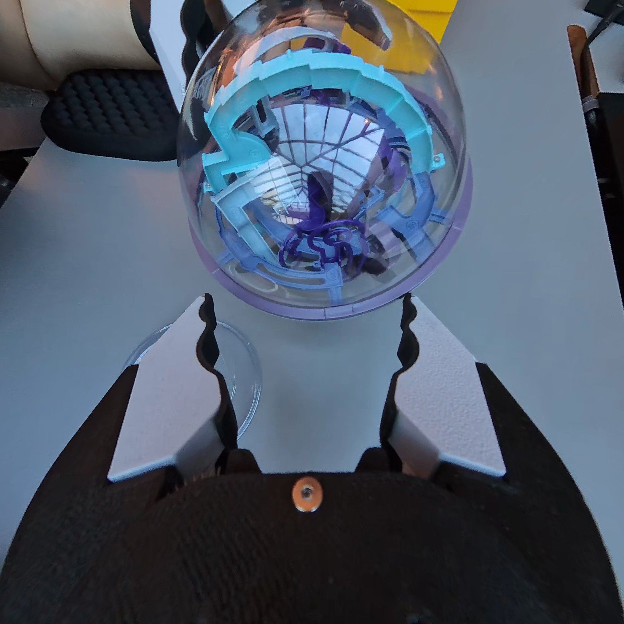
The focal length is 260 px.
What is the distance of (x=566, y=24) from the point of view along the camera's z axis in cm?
32.0

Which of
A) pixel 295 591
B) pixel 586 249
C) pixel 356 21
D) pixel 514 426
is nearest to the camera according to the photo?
pixel 295 591

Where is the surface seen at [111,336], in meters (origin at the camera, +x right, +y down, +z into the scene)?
(-0.169, 0.020, 0.221)

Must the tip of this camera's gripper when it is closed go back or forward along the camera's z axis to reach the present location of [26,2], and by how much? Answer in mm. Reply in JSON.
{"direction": "forward", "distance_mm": 108}

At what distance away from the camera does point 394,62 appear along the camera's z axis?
9.3 centimetres

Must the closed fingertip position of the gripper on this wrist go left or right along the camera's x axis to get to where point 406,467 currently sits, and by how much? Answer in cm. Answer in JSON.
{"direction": "right", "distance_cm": 2.8}

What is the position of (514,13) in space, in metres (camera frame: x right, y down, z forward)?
(0.256, -0.376, 0.330)

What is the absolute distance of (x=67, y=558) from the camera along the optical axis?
0.045 m

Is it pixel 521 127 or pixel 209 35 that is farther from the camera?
pixel 521 127

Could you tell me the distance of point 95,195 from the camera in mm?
268

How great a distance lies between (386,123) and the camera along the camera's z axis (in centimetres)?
9.3

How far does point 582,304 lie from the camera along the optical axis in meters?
0.212

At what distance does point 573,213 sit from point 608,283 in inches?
2.78

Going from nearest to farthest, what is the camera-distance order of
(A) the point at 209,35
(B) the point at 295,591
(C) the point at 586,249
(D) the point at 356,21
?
(B) the point at 295,591, (D) the point at 356,21, (A) the point at 209,35, (C) the point at 586,249

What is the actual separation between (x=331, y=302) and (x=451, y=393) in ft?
0.197

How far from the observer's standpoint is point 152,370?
8.3 centimetres

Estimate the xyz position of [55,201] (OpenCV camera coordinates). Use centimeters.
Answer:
(-26.2, -11.3, 26.7)

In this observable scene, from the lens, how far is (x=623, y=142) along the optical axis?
26.1 centimetres

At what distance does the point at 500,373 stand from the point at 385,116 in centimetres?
19.6

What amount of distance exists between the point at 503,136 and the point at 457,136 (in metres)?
0.242

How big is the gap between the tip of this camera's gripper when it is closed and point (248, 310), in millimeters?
88

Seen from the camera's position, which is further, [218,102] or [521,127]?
[521,127]

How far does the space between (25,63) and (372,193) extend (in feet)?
1.476

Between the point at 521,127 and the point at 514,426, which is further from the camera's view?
the point at 521,127

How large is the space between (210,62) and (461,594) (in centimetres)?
18.2

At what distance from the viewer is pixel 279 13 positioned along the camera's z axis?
0.097 m

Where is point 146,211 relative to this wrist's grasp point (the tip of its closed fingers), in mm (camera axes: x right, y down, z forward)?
(-162, -87, 106)
